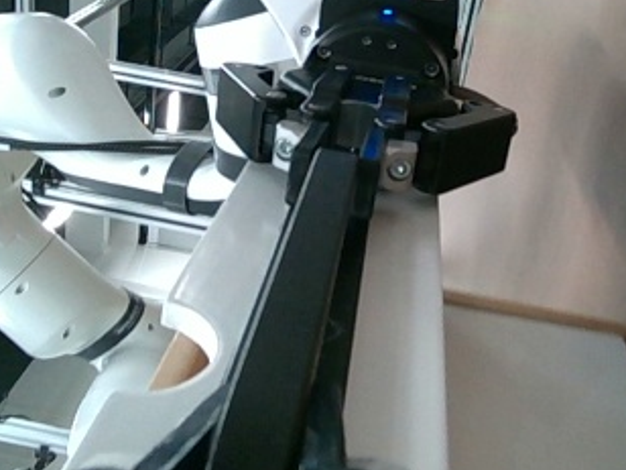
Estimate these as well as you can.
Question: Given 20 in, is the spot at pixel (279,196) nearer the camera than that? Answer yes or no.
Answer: yes

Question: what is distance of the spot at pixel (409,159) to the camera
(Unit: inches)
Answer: 10.7 in

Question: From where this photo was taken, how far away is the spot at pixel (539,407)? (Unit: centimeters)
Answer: 30.4 cm

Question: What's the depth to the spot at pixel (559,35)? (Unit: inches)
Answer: 26.4 in

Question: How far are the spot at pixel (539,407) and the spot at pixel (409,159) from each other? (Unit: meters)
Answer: 0.109 m

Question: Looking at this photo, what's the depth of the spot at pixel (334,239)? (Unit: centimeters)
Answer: 19.0 cm

